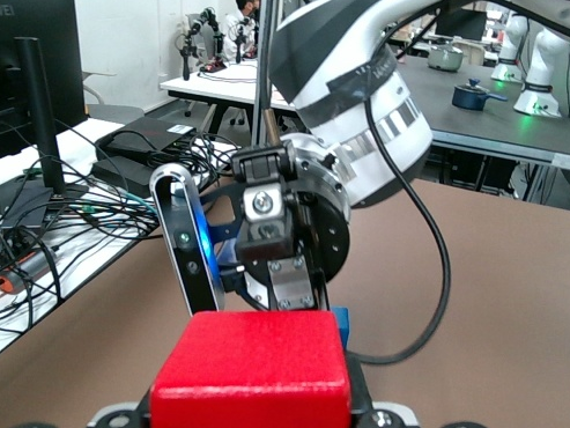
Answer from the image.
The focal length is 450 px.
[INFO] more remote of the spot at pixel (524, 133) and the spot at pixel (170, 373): The spot at pixel (524, 133)
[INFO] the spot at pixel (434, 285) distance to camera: 836 mm
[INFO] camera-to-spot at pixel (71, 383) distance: 569 mm
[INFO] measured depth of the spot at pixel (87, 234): 888 mm
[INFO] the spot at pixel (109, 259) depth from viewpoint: 816 mm
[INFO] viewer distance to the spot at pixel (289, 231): 283 mm
